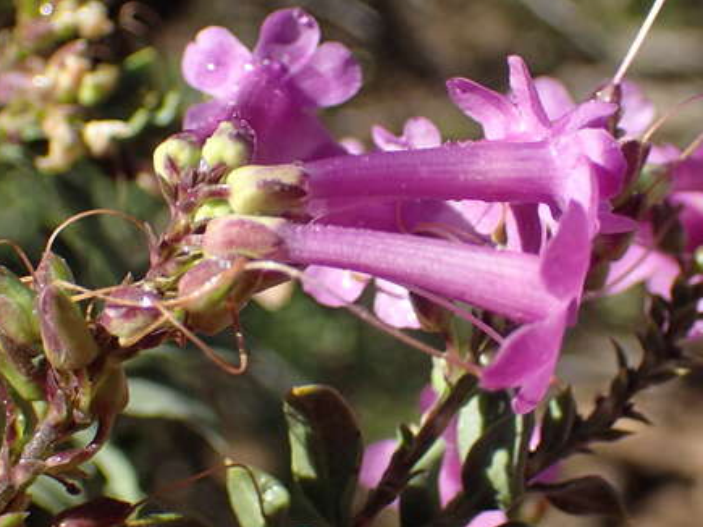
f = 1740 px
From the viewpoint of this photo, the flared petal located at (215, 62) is 4.1 in away.
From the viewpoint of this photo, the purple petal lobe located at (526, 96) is 3.7 in away.
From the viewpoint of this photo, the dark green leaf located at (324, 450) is 4.1 in away.
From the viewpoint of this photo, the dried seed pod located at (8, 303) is 3.5 in away.
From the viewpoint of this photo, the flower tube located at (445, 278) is 3.5 in away.
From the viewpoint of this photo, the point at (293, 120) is 4.2 in away.
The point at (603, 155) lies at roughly 3.6 in from the camera.
